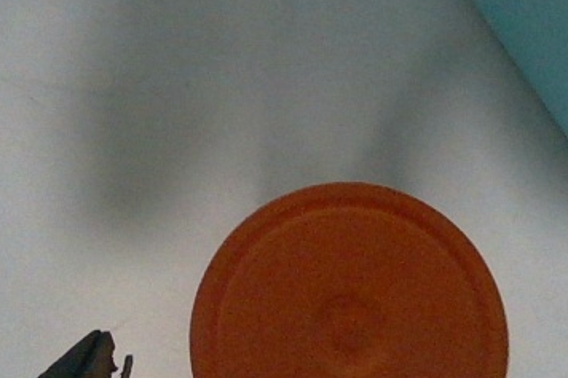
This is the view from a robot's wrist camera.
(1) Give me the depth of the upright orange plastic cylinder near column 350, row 343. (in cm)
Solution: 9.3cm.
